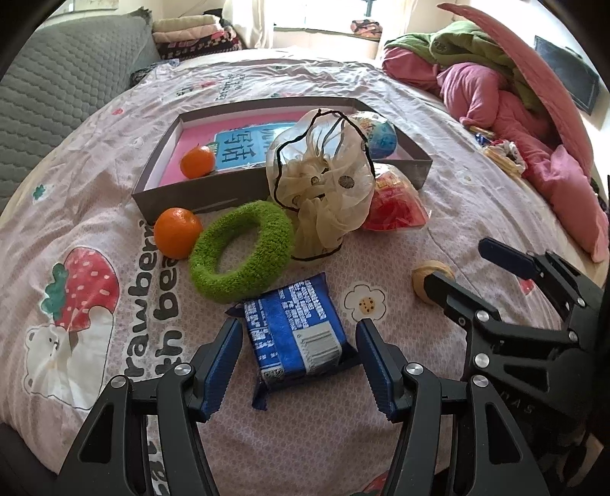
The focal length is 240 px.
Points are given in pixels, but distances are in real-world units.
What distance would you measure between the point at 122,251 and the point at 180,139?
21.6cm

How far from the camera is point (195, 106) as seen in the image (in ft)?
1.217

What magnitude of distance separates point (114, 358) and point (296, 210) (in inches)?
6.59

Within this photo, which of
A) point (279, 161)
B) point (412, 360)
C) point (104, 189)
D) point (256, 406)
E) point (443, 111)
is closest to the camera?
point (256, 406)

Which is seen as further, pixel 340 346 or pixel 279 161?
pixel 279 161

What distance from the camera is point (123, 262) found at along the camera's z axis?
0.156 meters

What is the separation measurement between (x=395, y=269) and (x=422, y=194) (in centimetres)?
11.6

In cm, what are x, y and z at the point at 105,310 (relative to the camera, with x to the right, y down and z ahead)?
(-15.1, 3.7, 13.2)

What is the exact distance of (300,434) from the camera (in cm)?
10.6

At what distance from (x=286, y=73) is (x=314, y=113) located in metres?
0.606

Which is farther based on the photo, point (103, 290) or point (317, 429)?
point (103, 290)

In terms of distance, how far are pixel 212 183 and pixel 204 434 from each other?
0.184 metres

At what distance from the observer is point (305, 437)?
4.13 inches

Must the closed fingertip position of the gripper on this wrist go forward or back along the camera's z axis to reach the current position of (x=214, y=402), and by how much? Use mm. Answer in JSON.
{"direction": "back", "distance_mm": 60}

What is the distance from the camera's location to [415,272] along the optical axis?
159 mm

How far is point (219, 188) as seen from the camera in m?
0.184

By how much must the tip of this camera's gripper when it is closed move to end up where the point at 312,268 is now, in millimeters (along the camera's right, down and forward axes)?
(8, -30, 34)

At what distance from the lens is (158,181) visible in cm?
21.9

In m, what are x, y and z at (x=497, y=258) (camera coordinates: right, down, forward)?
(0.157, -0.003, 0.140)

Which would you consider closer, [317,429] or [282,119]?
[317,429]

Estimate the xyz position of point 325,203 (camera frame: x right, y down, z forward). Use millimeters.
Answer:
(14, -35, 140)

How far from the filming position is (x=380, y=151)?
8.78 inches

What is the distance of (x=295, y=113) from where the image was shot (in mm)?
333

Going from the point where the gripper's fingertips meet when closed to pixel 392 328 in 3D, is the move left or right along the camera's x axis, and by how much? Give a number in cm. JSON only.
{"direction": "right", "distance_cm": 6.2}

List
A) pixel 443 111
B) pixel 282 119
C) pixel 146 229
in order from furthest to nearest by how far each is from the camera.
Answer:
pixel 443 111 → pixel 282 119 → pixel 146 229

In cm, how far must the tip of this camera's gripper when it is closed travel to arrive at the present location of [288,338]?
1.4

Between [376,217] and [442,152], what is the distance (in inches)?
11.18
